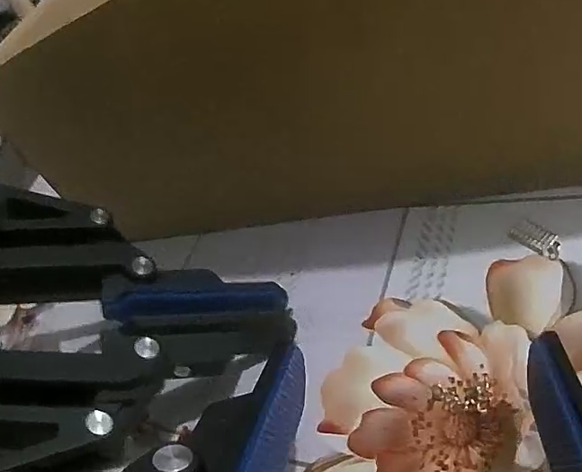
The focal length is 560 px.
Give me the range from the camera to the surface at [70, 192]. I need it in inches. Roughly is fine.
Roughly 9in
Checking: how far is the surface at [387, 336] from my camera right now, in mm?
Roughly 168mm
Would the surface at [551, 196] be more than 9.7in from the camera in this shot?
No
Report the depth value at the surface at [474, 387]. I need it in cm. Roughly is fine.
Roughly 14cm
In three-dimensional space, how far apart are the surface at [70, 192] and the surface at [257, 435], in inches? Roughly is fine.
Roughly 7in
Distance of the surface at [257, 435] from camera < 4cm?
No
